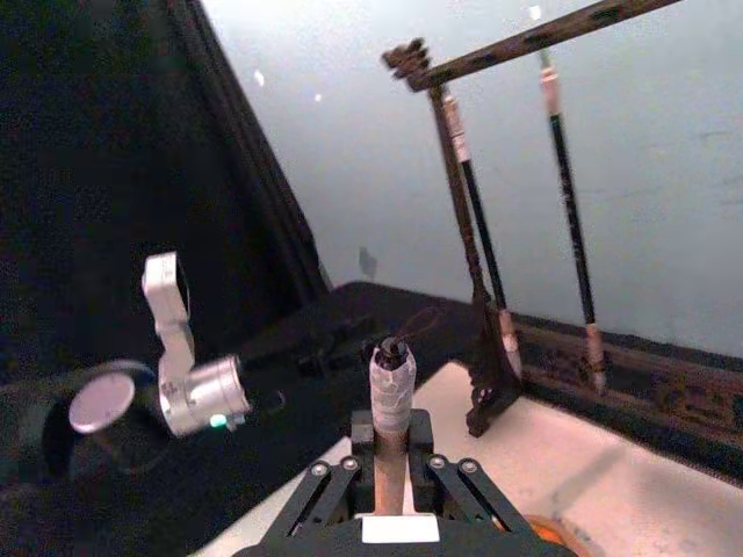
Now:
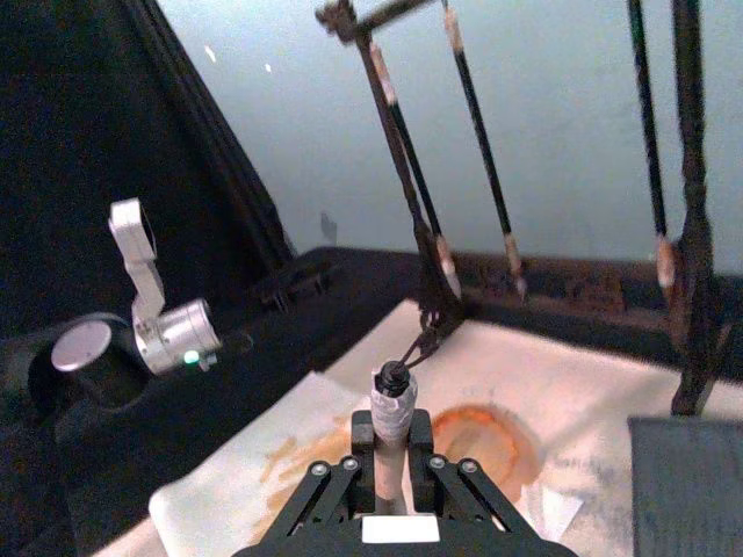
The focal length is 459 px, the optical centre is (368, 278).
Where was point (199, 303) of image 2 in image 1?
[230, 362]
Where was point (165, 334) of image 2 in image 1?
[192, 395]
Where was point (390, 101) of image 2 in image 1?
[462, 157]
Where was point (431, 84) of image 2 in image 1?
[497, 130]
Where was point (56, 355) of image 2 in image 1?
[73, 412]
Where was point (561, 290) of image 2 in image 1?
[650, 392]
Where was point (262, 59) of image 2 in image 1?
[315, 89]
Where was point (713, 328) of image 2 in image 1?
out of view
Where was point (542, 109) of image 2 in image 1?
[627, 170]
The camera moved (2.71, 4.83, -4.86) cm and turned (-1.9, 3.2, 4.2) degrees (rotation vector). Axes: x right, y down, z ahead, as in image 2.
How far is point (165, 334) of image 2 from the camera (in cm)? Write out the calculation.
Same point in image 1: (192, 395)
Lens distortion: small
Without the rotation = (192, 395) rotated by (1.9, -3.2, -4.2) degrees = (172, 395)
Parallax in y = 395 − 334 = 61 px
Pixels from centre = 395 − 278 = 117 px
Depth = (focal length × move down − pixels from centre × move ahead) ÷ parallax = (459 × 4.83 − 117 × (-4.86)) ÷ 61 = (2216.97 − (-568.62)) ÷ 61 = 2785.59 ÷ 61 = 45.7 cm
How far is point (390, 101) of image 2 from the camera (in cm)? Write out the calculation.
Same point in image 1: (462, 157)
Lens distortion: small
Without the rotation = (462, 157) rotated by (1.9, -3.2, -4.2) degrees = (427, 136)
Parallax in x = 427 − 390 = 37 px
Pixels from centre = 427 − 368 = 59 px
Depth = (focal length × move right − pixels from centre × move ahead) ÷ parallax = (459 × 2.71 − 59 × (-4.86)) ÷ 37 = (1243.89 − (-286.74)) ÷ 37 = 1530.63 ÷ 37 = 41.4 cm
